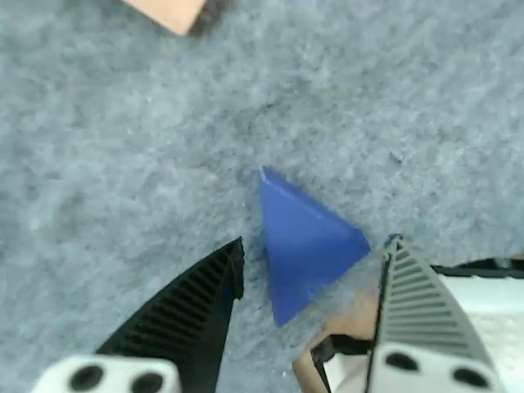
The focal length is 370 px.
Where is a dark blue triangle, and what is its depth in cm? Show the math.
Position in the image: (304, 245)
Edge pixels: (264, 248), (366, 238)
Size in the image = √((366 − 264)² + (248 − 238)²) = 102 px
Actual size ≈ 3.3 cm
Distance from the camera = focal length × actual size / size in the image = 370 × 3.3 / 102 = 12.0 cm
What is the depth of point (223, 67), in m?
0.10
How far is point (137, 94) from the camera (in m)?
0.10
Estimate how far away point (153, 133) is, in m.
0.10
